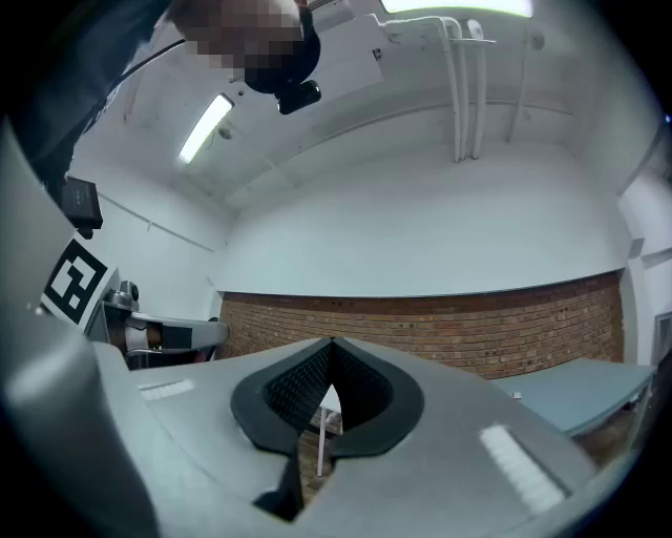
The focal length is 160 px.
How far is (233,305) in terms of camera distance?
2.142 m

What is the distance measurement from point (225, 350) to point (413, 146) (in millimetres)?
3675

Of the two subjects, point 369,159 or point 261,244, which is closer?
point 369,159

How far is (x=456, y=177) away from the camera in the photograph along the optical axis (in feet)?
3.641

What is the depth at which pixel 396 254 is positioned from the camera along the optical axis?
116.6 cm

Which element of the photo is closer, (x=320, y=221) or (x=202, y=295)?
(x=320, y=221)

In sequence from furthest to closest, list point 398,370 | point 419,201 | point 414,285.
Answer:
1. point 419,201
2. point 414,285
3. point 398,370

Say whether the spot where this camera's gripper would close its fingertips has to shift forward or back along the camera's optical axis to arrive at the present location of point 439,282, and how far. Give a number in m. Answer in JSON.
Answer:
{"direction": "forward", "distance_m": 0.862}

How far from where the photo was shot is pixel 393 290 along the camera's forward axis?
1097mm

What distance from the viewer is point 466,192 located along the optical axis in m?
1.035

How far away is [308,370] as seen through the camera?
8.1 centimetres

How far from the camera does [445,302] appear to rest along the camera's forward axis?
101.5 centimetres

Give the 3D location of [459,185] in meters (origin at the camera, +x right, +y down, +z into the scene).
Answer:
(1.064, -0.694, 1.079)

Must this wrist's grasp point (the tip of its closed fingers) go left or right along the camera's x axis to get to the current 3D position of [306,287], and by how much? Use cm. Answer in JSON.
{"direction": "left", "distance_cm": 28.4}

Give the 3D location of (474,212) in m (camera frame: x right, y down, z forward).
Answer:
(1.073, -0.411, 0.969)

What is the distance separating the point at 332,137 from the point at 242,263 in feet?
6.686

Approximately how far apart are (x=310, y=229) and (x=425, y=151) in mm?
1514

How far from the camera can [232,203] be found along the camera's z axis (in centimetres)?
257.5

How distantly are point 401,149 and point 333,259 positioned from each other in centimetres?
145.1

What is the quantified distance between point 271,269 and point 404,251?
56.26 inches

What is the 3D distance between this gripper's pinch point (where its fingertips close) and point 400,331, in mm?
1197

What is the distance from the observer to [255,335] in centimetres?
173.2

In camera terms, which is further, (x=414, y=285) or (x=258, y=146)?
(x=258, y=146)

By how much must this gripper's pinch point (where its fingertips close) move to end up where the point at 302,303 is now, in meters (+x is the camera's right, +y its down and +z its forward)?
(-0.344, 0.338, 1.468)

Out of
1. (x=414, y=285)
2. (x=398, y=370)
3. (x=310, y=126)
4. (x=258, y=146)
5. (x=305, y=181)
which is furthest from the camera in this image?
(x=305, y=181)

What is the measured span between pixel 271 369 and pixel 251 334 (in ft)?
7.132

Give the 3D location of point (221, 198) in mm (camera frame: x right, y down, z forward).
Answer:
(-2188, -1268, 2445)
